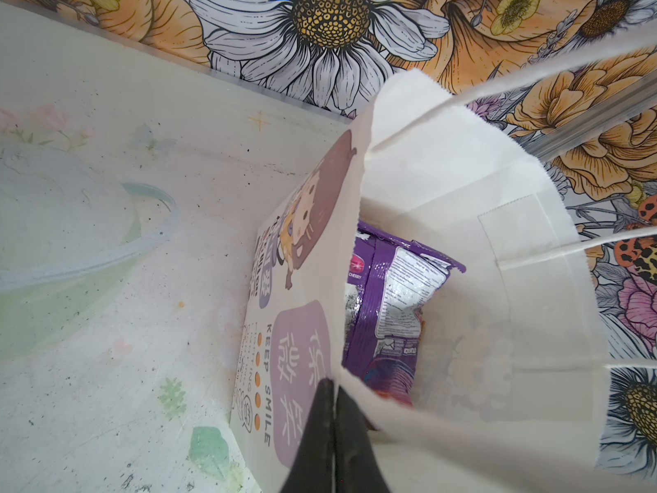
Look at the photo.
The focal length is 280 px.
The camera's distance to the bag at pixel (506, 299) comes out to 21.4 cm.
The camera's distance to the purple snack packet at pixel (395, 299) comes out to 19.9 cm.
The estimated depth of the point at (356, 374) from the camera is 18.6 cm.
The camera is separated from the point at (82, 411) by 25.0 cm.
Of the point at (234, 194) and the point at (59, 314), the one farther from the camera is the point at (234, 194).
Along the camera's viewing axis, the point at (56, 97) is 30.7 cm out.
